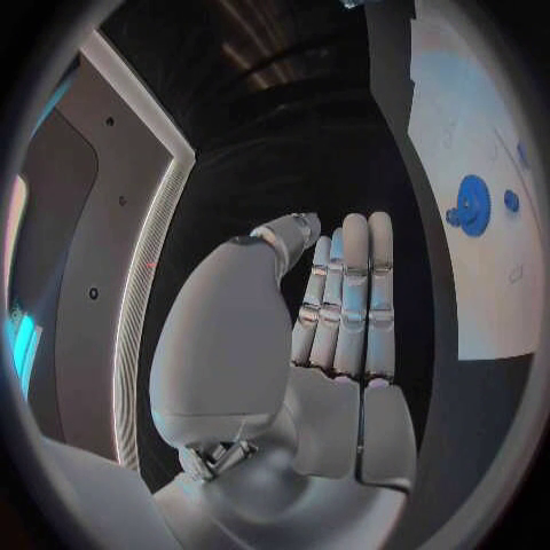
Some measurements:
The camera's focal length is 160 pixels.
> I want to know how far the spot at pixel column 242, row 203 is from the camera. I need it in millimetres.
approx. 804mm
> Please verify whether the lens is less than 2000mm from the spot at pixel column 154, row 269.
yep
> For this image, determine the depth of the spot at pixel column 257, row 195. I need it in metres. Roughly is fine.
approx. 0.78m
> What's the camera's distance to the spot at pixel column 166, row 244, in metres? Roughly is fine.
approx. 1.03m
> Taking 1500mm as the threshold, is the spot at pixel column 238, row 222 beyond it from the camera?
nope
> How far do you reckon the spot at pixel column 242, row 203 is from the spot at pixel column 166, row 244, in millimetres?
approx. 717mm
